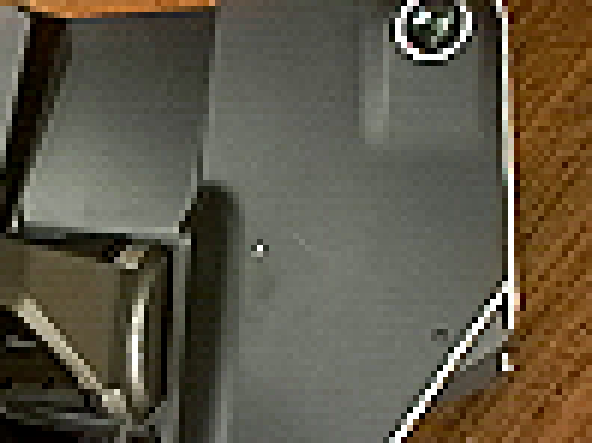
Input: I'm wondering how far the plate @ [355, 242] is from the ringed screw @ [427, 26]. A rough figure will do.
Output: about 18 cm
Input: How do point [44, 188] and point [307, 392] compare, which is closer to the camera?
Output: point [307, 392]
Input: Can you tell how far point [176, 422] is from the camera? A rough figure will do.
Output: about 38 cm
